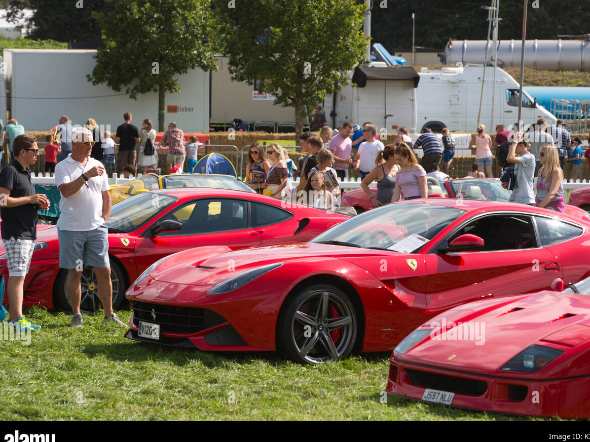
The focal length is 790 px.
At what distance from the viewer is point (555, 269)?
651 cm

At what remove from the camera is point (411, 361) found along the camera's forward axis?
15.7ft

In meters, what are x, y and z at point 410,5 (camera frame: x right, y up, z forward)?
(9.50, 17.70, 64.35)

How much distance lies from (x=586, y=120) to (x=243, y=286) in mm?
28970

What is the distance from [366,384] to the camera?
5.35m

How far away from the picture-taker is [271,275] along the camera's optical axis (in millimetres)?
5748

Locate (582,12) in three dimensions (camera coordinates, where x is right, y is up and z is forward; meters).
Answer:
(22.66, 16.41, 61.59)

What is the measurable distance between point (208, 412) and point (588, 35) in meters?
48.9

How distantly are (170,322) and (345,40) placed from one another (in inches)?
924

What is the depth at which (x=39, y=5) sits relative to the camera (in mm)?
51902

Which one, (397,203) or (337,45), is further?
(337,45)

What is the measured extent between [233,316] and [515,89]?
26684 millimetres

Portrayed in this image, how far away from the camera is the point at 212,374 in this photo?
543 cm

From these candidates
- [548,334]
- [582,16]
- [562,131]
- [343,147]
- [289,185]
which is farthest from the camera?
[582,16]

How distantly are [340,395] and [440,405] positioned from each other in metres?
0.70

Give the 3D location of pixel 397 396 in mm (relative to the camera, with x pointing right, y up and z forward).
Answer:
(639, -1094, 4877)

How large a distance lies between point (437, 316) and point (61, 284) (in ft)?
12.9

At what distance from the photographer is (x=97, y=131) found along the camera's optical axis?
17.0 m

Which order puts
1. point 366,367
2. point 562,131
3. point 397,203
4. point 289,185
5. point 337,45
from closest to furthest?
point 366,367 < point 397,203 < point 289,185 < point 562,131 < point 337,45

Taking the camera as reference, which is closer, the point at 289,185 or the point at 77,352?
the point at 77,352

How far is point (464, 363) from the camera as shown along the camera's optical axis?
4516mm

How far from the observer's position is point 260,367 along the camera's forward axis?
560 centimetres

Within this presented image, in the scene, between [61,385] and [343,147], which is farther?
[343,147]
